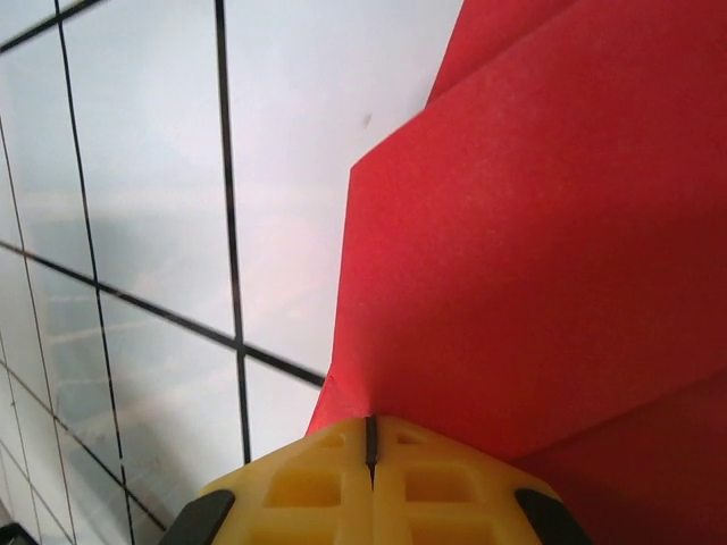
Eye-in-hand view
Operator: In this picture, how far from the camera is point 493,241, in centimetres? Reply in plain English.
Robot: From the viewpoint of this photo, point 493,241 is 6.6 centimetres away.
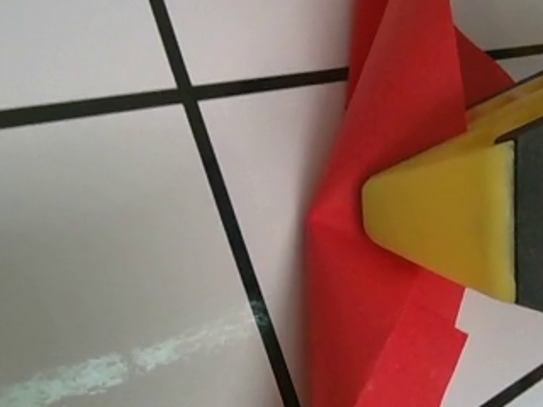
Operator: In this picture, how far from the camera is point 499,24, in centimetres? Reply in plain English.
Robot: From the viewpoint of this photo, point 499,24 is 23.2 centimetres away.
